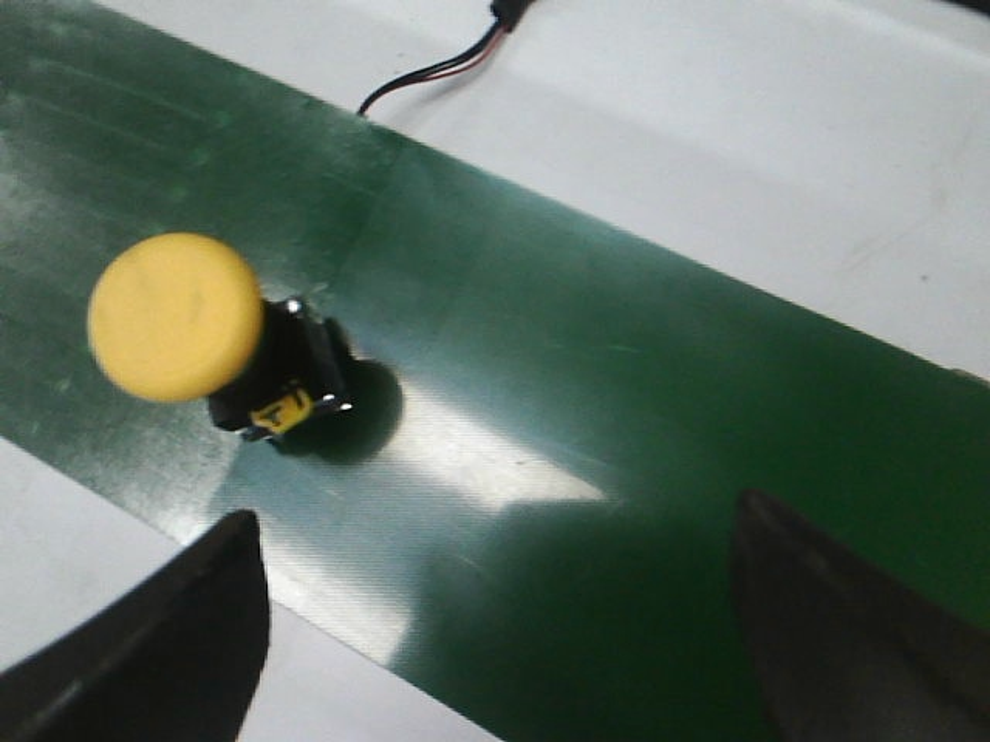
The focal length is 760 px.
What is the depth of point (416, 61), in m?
0.334
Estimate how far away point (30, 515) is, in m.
0.304
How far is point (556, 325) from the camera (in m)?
0.228
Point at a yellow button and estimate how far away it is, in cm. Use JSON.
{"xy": [177, 309], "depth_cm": 15.2}
